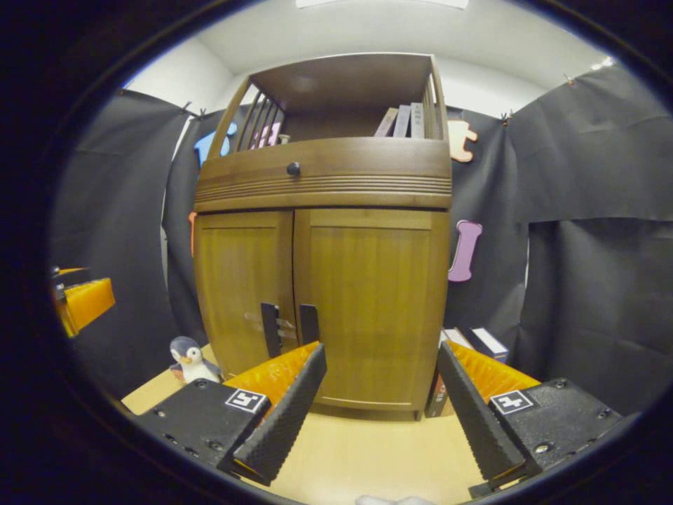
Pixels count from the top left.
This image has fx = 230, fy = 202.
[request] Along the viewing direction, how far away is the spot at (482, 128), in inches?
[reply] About 33.5 in
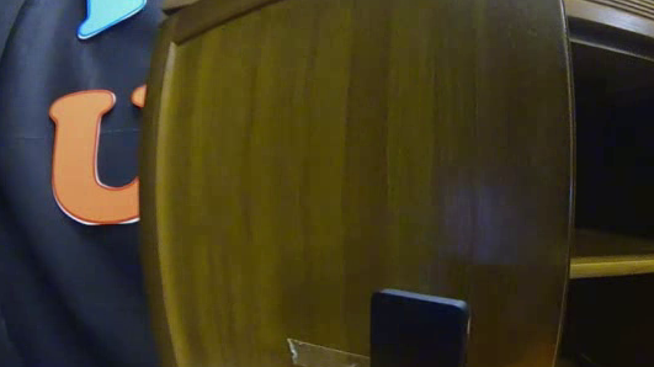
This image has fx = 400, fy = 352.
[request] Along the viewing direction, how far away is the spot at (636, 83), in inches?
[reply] About 12.5 in
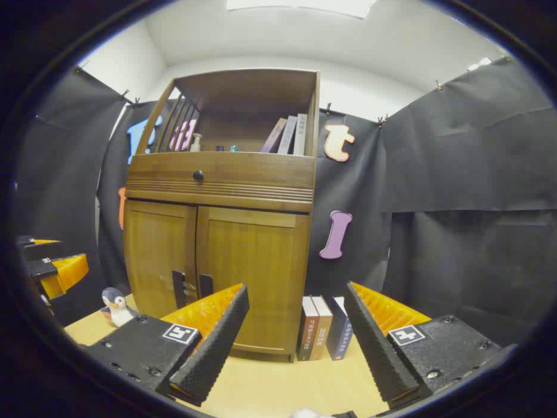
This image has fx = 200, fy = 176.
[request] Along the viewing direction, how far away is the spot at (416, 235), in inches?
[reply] About 28.5 in
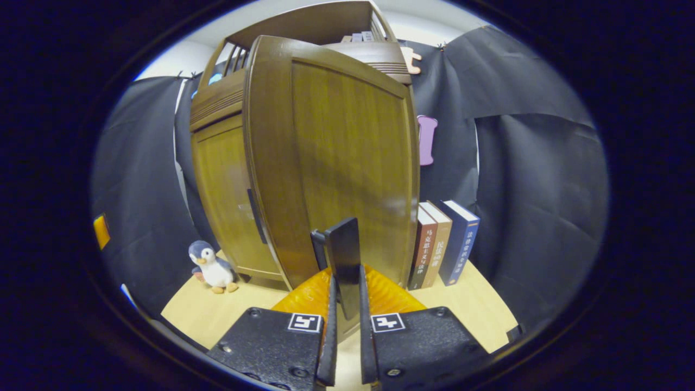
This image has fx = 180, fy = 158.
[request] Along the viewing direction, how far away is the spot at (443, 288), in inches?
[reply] About 17.5 in
